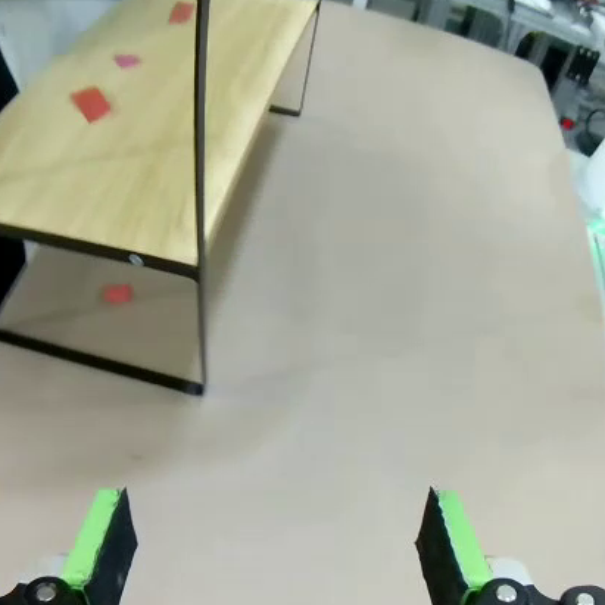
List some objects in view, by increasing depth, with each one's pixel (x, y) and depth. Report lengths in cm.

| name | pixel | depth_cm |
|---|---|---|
| red paper piece | [90, 102] | 36.3 |
| red paper piece | [181, 12] | 45.3 |
| red paper piece | [121, 293] | 47.1 |

